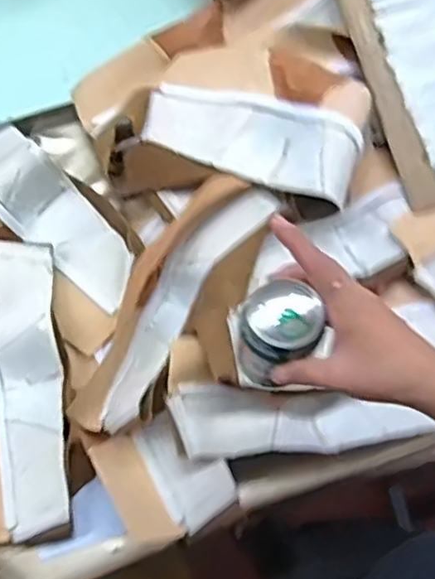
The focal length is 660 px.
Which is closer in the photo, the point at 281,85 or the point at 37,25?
the point at 281,85

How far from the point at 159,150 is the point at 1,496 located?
16.24 inches

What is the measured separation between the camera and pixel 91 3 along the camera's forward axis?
906 millimetres

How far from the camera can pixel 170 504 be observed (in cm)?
63.6

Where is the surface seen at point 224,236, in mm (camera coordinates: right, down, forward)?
(8, -53, 739)

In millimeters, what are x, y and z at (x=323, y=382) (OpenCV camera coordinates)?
(73, 66, 451)

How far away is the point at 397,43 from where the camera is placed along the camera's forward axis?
2.547 feet

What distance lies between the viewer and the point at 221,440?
649 mm

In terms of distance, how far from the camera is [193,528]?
24.32 inches

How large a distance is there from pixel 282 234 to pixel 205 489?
30.5 cm

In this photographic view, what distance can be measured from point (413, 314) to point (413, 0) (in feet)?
1.12

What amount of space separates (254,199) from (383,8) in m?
0.25

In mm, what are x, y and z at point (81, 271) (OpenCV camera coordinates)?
(-160, -17, 782)

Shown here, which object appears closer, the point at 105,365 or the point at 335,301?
the point at 335,301

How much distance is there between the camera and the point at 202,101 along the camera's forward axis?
77.8 centimetres

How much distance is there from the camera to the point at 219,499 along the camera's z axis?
63.1 centimetres

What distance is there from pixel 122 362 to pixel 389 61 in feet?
1.44

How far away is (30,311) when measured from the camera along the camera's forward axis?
0.74 m

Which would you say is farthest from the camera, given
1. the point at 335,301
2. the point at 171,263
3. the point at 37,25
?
the point at 37,25

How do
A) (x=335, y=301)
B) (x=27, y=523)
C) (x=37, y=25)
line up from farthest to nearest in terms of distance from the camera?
(x=37, y=25)
(x=27, y=523)
(x=335, y=301)

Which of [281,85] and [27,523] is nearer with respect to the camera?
[27,523]

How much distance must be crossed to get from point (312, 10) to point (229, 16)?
0.332 ft

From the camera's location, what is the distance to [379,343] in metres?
0.44
